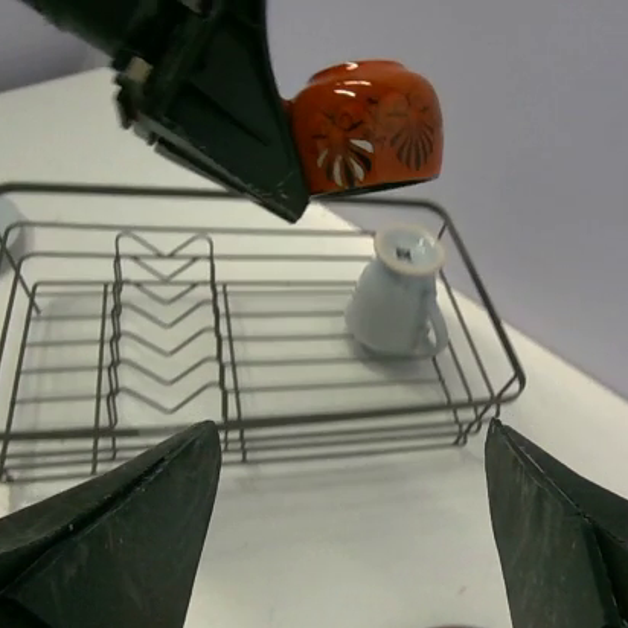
<question>In pixel coordinates with the origin at the top-left and y increasing downward, which has the smaller y value: the mug or the blue-grey cup?</question>
<answer>the mug</answer>
<question>If y coordinates were measured upward from the bottom edge of the photo, which of the mug or the blue-grey cup would have the larger y?</question>
<answer>the mug</answer>
